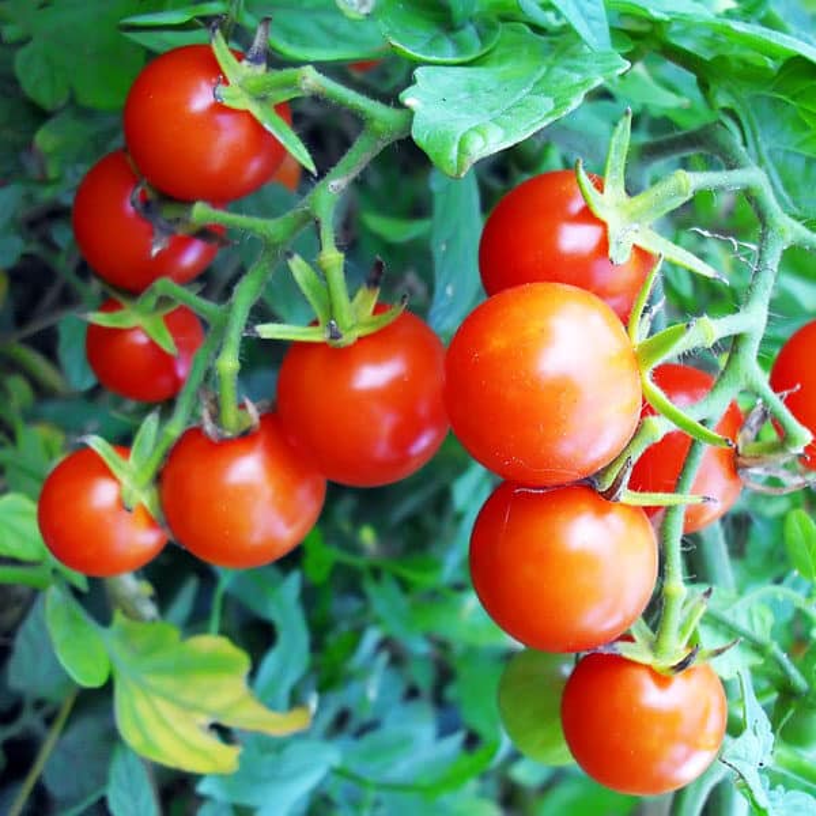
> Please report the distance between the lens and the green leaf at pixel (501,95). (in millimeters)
Looks like 220 millimeters.
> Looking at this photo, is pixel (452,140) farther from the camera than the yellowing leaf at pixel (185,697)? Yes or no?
No
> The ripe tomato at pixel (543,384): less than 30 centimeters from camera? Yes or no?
Yes
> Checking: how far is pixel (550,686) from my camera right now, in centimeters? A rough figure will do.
28 centimeters, roughly.
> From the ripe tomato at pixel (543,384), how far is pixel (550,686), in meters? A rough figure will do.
Looks like 0.09 meters.
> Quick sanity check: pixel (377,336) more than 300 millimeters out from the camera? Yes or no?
No
